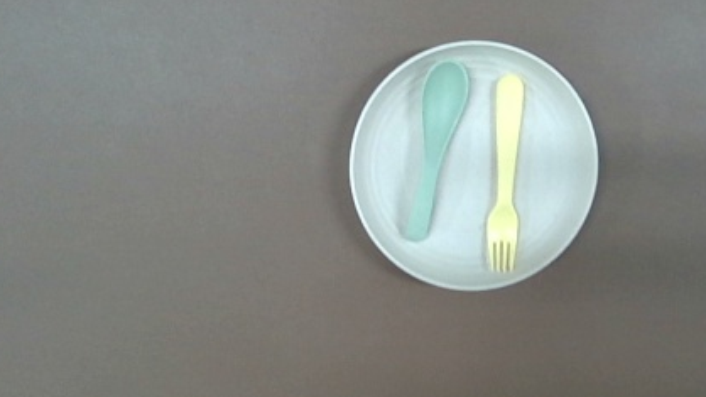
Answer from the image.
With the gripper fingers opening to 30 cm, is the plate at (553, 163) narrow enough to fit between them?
yes

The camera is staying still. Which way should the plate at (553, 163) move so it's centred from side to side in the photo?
left

